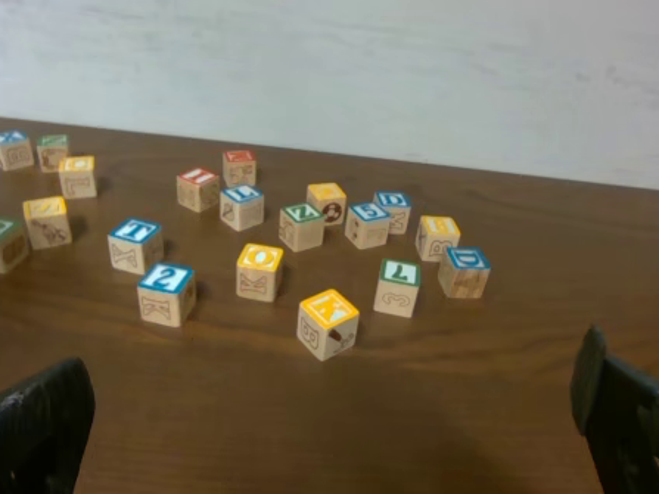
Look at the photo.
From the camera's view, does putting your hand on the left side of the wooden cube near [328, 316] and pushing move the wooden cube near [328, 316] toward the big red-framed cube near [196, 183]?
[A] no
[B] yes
[A] no
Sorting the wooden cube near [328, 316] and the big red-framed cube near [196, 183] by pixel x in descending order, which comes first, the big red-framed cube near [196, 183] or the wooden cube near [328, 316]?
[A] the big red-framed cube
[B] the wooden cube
[B] the wooden cube
